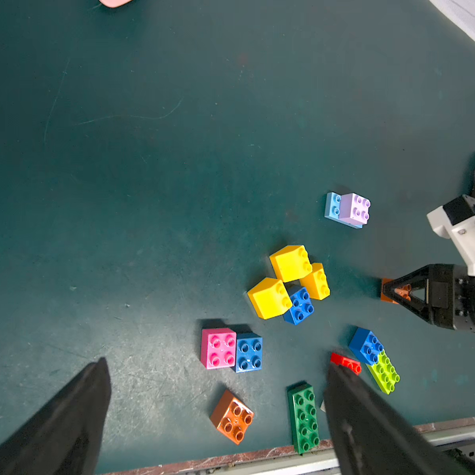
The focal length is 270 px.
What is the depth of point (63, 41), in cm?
23.8
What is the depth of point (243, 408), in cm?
27.2
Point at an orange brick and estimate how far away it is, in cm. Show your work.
Pixel: (231, 418)
Edge pixels: (217, 405), (247, 428)
Size in the image = sqrt((247 - 217)^2 + (428 - 405)^2) = 38 px
Real size: about 3.7 cm
Distance from the camera = focal length * real size / size in the image = 270 * 3.7 / 38 = 26.3 cm
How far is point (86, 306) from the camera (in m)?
0.234
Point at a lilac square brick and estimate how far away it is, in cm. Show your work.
Pixel: (355, 205)
Edge pixels: (353, 224), (356, 194)
Size in the image = sqrt((356 - 353)^2 + (224 - 194)^2) = 30 px
Real size: about 3.7 cm
Distance from the camera = focal length * real size / size in the image = 270 * 3.7 / 30 = 33.3 cm
